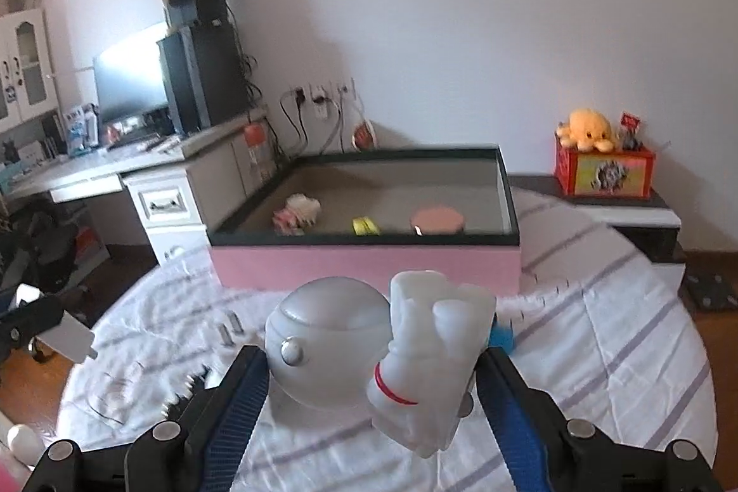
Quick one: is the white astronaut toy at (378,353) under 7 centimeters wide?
Yes

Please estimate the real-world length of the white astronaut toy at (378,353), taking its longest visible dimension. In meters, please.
Approx. 0.060 meters

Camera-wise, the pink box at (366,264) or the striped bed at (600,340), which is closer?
The striped bed

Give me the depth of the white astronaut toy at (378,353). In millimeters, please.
Approx. 106 millimeters

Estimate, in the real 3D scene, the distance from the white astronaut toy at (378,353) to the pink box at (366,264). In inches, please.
Approx. 8.5 inches

